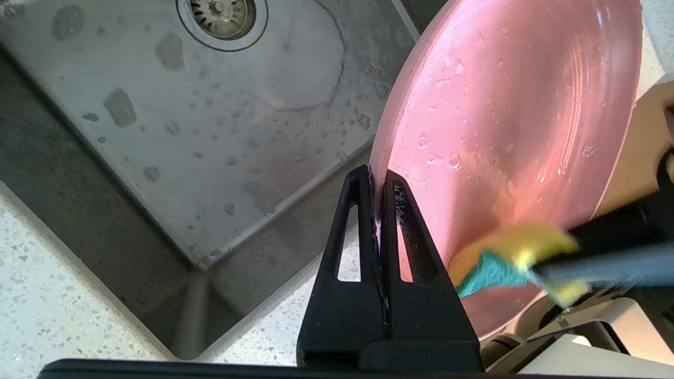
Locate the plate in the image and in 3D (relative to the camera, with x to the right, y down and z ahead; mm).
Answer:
(506, 106), at (93, -49, 189)

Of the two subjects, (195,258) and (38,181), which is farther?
(195,258)

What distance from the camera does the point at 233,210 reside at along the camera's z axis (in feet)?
1.53

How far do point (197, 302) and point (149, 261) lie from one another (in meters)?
0.07

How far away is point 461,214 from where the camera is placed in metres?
0.19

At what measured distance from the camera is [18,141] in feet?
0.94

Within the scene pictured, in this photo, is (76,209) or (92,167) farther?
(92,167)

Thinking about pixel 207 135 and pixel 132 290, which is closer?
pixel 132 290

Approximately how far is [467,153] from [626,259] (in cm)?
8.3

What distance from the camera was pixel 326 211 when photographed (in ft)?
1.50

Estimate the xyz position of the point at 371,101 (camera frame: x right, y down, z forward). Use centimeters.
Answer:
(5.0, -14.2, 52.9)

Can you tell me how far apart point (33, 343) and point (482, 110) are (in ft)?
1.05

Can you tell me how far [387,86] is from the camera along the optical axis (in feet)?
1.76

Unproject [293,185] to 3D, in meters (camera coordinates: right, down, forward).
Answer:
(-0.065, -0.012, 0.492)

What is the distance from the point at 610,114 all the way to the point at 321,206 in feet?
1.08

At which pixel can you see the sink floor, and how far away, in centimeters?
(184,115), 44.7 centimeters

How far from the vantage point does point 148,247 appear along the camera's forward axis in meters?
0.38

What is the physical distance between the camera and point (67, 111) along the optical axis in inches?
15.89

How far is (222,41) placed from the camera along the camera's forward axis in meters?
0.46
